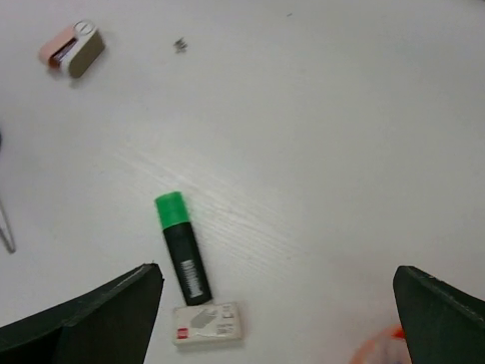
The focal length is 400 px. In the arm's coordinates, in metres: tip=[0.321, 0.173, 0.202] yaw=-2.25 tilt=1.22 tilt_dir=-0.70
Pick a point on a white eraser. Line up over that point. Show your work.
White eraser: pixel (203, 324)
Going straight down, the gripper lands at: (267, 325)
Offset right in the picture ≈ -0.053 m
Offset up in the picture ≈ -0.001 m
Picture right, in the arm's axes = (cos(yaw), sin(yaw)) = (cos(-2.25), sin(-2.25)) = (-0.628, -0.778)
Picture up, in the arm's axes = (-sin(yaw), cos(yaw)) = (0.778, -0.628)
Move = offset right × picture right + offset up × picture up = -0.053 × (-0.628, -0.778) + (-0.001) × (0.778, -0.628) = (0.033, 0.042) m
Target = tip + move = (0.321, 0.173) + (0.033, 0.042) = (0.354, 0.215) m
Length of the move = √(0.033² + 0.042²) = 0.053 m
Lined up to begin with (within 0.02 m)? 0.053 ≥ 0.02, so no
